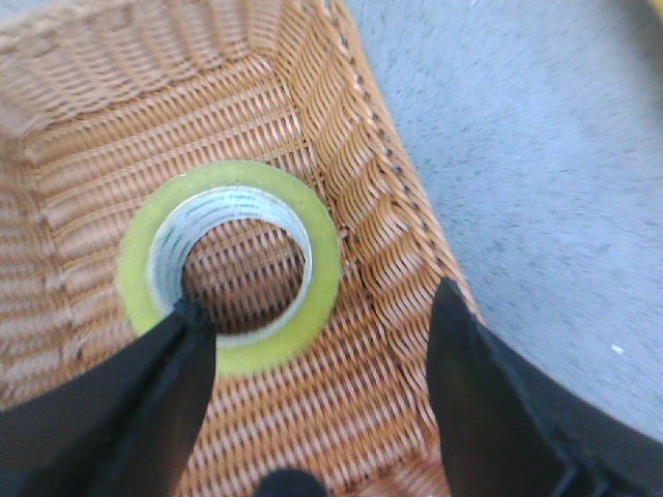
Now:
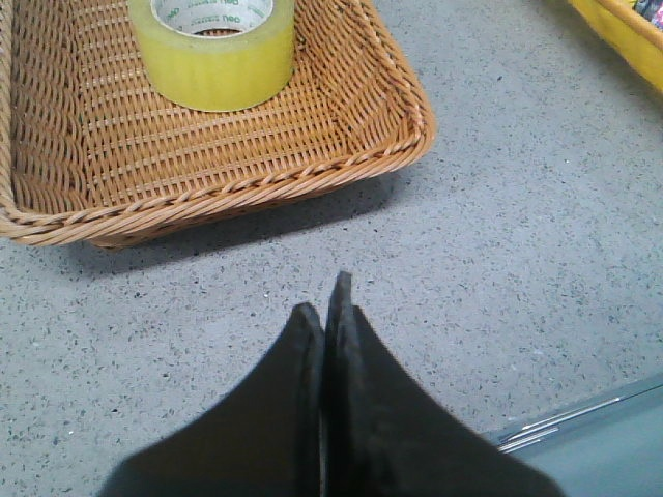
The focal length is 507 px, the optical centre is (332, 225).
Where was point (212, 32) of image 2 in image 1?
[233, 282]
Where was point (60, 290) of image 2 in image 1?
out of view
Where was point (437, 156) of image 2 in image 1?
hidden
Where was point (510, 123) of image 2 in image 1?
[617, 331]
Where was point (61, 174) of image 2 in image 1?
out of view
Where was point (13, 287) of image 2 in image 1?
out of view
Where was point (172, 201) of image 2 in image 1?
out of view
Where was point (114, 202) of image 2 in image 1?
out of view
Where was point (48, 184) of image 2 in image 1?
out of view
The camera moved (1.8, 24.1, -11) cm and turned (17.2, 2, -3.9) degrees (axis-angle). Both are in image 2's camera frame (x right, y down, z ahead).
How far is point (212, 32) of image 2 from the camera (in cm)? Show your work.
Match in image 1: (233, 282)
Lens distortion: small
With the camera's turn undone = (233, 282) rotated by (-17.2, -2, 3.9) degrees = (196, 439)
Disparity in y = 439 − 32 = 407 px
Pixels from centre = 439 − 225 = 214 px
Depth = (focal length × move down − pixels from centre × move ahead) ÷ disparity = (507 × 24.1 − 214 × (-11)) ÷ 407 = (12218.7 − (-2354)) ÷ 407 = 14572.7 ÷ 407 = 35.8 cm
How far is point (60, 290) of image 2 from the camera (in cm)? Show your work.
Match in image 1: out of view, so can't triangulate
Depth by eye ≈ 29.8 cm
